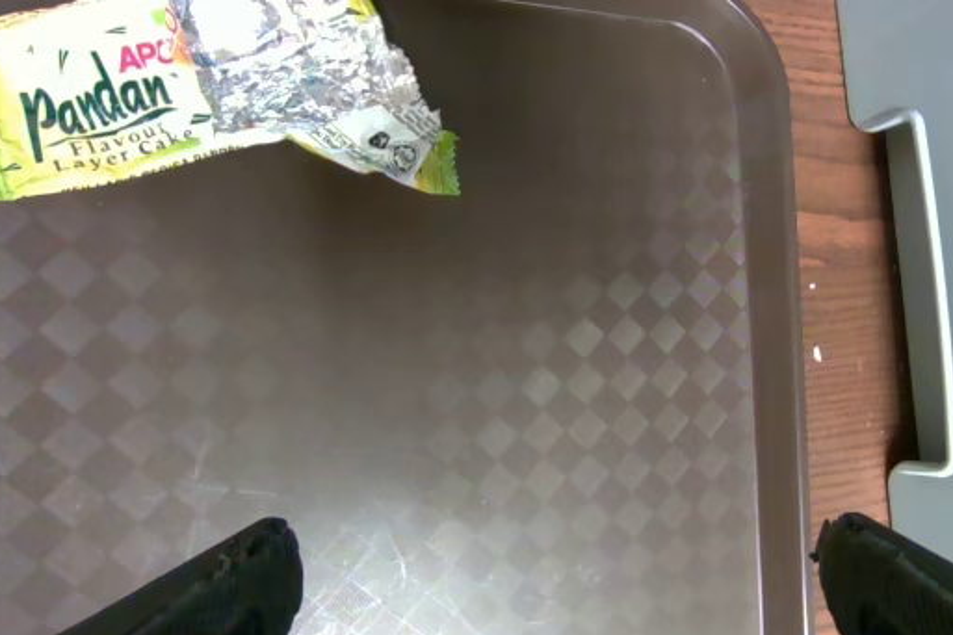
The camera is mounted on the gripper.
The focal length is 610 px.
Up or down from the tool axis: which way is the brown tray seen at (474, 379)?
Shift down.
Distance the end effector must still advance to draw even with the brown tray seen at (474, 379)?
Still 12.0 centimeters.
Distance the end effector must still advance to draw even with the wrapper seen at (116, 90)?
Still 12.7 centimeters.
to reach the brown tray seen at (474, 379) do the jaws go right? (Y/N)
N
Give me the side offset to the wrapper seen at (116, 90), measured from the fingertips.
Approximately 13.5 centimeters left.
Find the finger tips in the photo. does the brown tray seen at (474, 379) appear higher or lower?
In the photo, the brown tray seen at (474, 379) appears higher than the finger tips.
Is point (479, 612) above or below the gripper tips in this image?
In the image, point (479, 612) is below the gripper tips.
